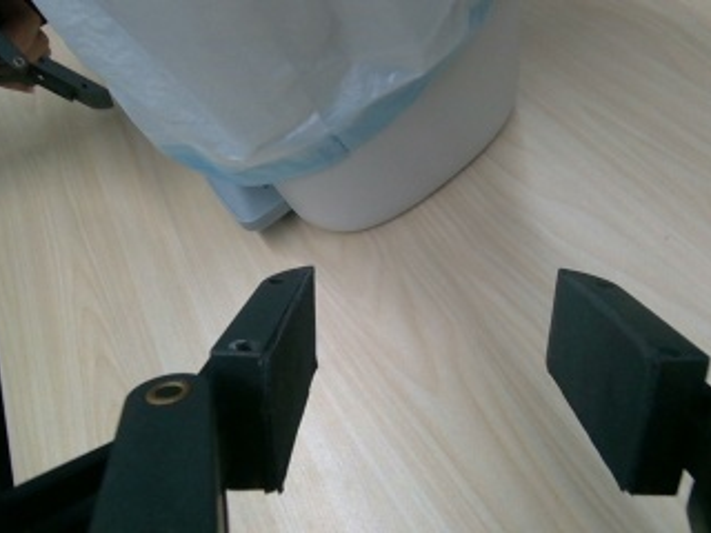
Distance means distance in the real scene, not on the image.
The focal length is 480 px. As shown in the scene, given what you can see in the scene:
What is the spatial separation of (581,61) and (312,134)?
0.22m

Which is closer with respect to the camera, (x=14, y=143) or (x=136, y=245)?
(x=136, y=245)

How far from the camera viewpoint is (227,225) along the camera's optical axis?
13.53 inches

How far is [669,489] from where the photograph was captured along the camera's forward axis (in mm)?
71

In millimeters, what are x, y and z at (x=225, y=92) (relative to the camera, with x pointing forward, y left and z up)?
(182, 48, 65)

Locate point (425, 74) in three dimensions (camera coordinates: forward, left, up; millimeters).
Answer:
(203, -30, 81)

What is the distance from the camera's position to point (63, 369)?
32.6 cm

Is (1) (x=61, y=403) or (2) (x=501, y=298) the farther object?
(1) (x=61, y=403)

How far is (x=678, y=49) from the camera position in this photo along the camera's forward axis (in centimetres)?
30.3

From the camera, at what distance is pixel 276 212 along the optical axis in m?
0.30

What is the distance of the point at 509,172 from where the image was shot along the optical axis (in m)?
0.30

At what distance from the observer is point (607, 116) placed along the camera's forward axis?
0.30m

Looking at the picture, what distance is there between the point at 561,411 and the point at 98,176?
1.265 ft

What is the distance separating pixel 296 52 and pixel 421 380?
16.8cm

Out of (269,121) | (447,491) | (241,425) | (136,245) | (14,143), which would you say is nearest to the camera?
(241,425)

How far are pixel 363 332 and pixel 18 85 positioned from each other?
11.47 inches

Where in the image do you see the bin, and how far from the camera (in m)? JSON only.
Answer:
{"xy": [405, 145], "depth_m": 0.257}

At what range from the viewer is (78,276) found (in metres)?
0.36
